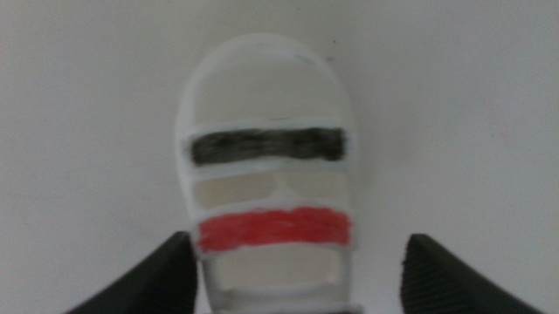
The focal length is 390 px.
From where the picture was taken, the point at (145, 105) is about 134 mm away.
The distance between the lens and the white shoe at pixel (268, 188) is 105 mm.
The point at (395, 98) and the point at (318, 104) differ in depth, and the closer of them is the point at (318, 104).
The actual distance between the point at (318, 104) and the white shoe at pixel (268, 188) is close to 28 mm.
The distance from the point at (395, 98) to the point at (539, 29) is 53 mm.
